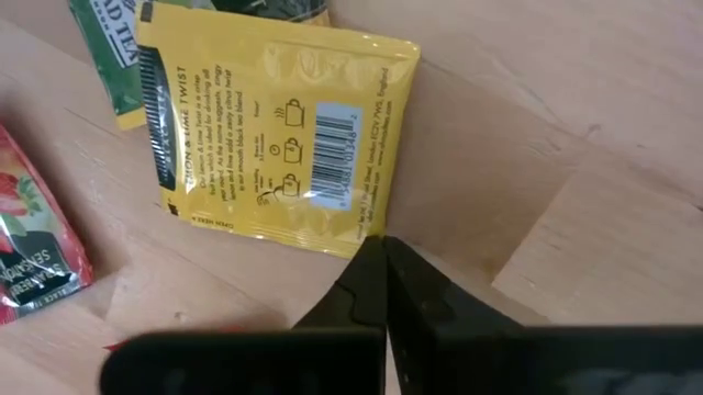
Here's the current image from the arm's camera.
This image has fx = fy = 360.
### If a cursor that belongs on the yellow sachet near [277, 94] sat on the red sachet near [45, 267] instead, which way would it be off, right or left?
Left.

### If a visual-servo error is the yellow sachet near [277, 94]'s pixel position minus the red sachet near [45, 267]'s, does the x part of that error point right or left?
Right.

